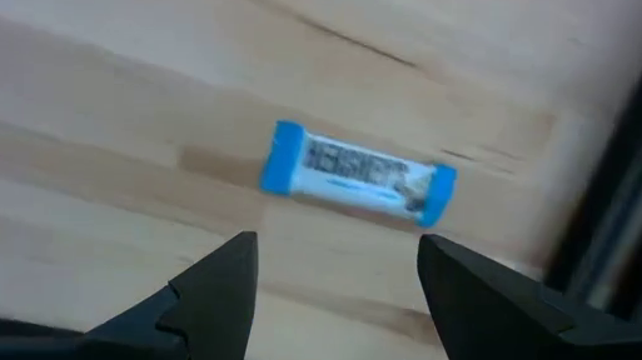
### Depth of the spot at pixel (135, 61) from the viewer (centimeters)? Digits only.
17.7

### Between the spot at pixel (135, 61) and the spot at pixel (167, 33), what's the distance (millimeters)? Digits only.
19

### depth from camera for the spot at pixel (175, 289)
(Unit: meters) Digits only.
0.071

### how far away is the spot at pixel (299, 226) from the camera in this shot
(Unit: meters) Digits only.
0.211

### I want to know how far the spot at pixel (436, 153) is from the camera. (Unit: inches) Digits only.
8.4

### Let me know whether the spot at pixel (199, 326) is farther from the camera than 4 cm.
Yes.

